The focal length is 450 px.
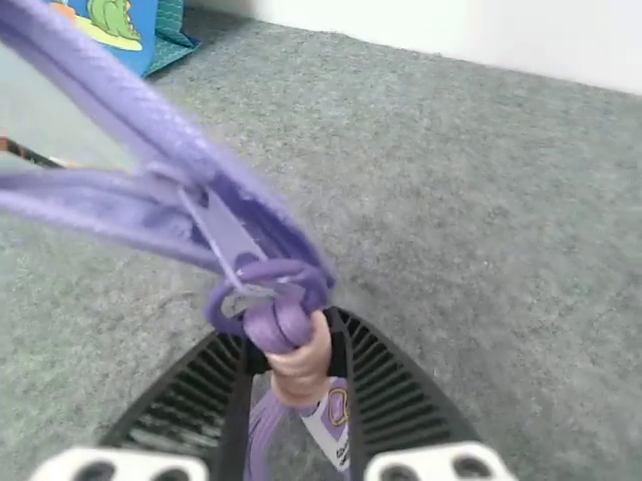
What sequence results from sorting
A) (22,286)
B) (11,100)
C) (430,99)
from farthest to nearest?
(11,100)
(430,99)
(22,286)

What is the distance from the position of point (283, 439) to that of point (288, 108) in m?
0.277

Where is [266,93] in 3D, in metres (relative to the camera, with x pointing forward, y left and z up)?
(0.417, 0.060, 0.136)

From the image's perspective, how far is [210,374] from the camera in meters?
0.099

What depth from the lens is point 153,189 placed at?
89mm

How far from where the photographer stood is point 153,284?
29.2 centimetres

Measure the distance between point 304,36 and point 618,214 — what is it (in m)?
0.346

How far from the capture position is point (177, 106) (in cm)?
41.8

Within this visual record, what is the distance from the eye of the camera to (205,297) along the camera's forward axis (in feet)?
0.926

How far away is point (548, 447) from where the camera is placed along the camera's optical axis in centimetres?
21.2

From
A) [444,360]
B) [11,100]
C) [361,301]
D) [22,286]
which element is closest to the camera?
[444,360]

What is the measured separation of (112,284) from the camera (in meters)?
0.295

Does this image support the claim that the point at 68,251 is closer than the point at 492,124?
Yes

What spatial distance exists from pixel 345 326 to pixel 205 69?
40.6 centimetres

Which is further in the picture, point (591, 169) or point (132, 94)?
point (591, 169)

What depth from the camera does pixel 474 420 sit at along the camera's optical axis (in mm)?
223

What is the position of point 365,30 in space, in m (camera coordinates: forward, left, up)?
(0.456, -0.035, 0.212)

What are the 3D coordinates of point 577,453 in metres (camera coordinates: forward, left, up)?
(0.209, -0.114, -0.098)

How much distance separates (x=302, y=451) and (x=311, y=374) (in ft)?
0.399

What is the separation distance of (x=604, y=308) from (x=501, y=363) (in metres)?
0.070

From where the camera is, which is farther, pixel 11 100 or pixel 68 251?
pixel 11 100

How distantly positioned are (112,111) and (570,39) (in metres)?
0.392

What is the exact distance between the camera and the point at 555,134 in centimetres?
34.7
